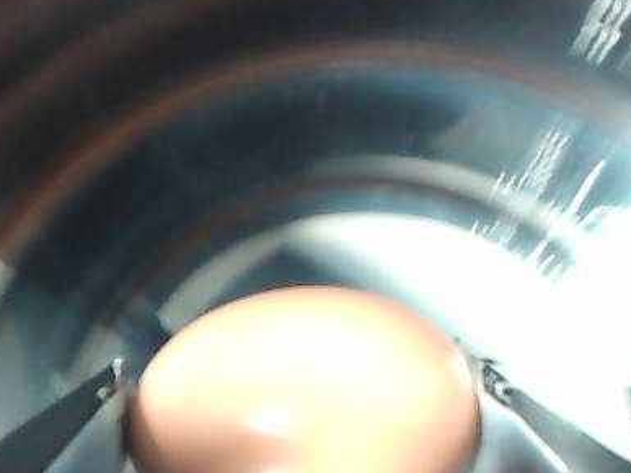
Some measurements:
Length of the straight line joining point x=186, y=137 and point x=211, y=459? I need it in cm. It's about 8.7 cm.
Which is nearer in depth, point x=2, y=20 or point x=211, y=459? It looks like point x=211, y=459 is nearer.
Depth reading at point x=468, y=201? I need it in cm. 19.2 cm or so.
